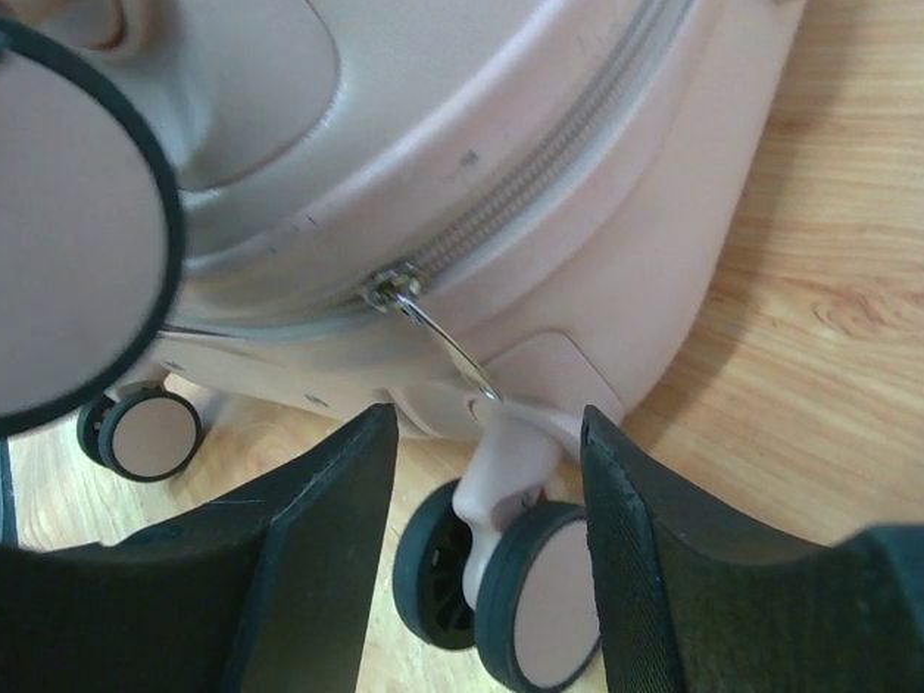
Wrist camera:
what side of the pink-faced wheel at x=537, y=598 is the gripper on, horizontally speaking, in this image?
left
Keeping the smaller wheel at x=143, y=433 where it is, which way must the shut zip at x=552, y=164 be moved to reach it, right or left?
left
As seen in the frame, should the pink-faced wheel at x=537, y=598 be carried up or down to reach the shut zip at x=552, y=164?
up
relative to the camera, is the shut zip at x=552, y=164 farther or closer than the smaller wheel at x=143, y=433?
closer
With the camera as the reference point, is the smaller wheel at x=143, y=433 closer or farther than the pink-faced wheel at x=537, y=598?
farther
